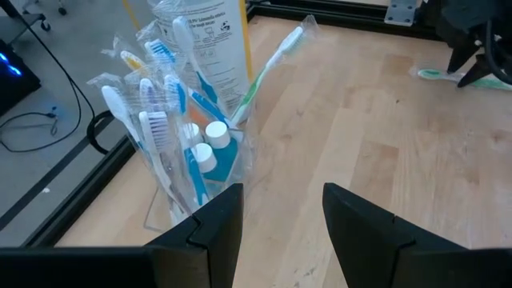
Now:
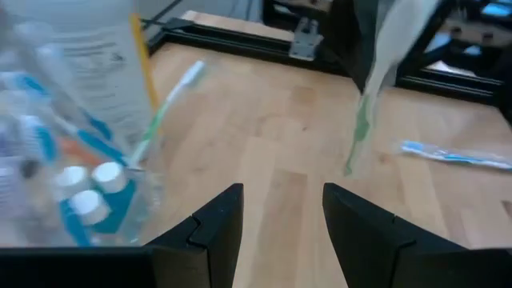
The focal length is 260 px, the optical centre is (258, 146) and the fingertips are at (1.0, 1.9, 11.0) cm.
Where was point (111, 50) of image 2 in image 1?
[222, 20]
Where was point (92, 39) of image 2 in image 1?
[208, 10]
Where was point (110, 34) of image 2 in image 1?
[220, 4]
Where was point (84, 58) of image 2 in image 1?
[201, 29]
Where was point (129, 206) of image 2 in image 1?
[233, 162]
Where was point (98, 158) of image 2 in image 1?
[208, 117]
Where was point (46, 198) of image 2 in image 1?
[178, 144]
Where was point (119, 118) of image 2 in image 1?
[223, 84]
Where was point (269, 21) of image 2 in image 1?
out of view
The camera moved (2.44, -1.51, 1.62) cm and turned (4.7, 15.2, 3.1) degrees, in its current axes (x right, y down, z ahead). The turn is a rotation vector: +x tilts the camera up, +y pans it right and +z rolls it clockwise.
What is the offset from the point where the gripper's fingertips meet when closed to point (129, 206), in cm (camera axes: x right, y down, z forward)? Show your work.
Match in image 1: (233, 162)
Lens distortion: small
With the camera's turn undone = (233, 162) rotated by (-4.7, -15.2, -3.1) degrees = (161, 189)
Parallax in x = 161 - 129 = 32 px
Pixels from centre = 161 - 258 = -97 px
Depth = (focal length * move right - pixels from centre * move ahead) / parallax = (260 * 2.44 - (-97) * 1.62) / 32 = (634.4 - (-157.14)) / 32 = 791.54 / 32 = 24.7 cm
Right of the camera ~ -12.4 cm
Down from the camera ~ 5.8 cm
Offset = (right, down, depth) - fingertips = (-12.4, 5.8, 24.7) - (1.0, 1.9, 11.0) = (-13.4, 3.9, 13.7) cm
Between the fingers? no
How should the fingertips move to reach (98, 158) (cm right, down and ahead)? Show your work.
Match in image 1: (208, 117)
Lens distortion: small
With the camera's turn undone = (208, 117) rotated by (-4.7, -15.2, -3.1) degrees = (130, 142)
Parallax in x = 130 - 98 = 32 px
Pixels from centre = 130 - 258 = -128 px
Depth = (focal length * move right - pixels from centre * move ahead) / parallax = (260 * 2.44 - (-128) * 1.62) / 32 = (634.4 - (-207.36)) / 32 = 841.76 / 32 = 26.3 cm
Right of the camera = (x - centre x) * depth / focal length = (98 - 258) * 26.3 / 260 = -16.2 cm
Down from the camera = (y - centre y) * depth / focal length = (158 - 146) * 26.3 / 260 = 1.2 cm
Offset = (right, down, depth) - fingertips = (-16.2, 1.2, 26.3) - (1.0, 1.9, 11.0) = (-17.2, -0.7, 15.3) cm
Between the fingers? no
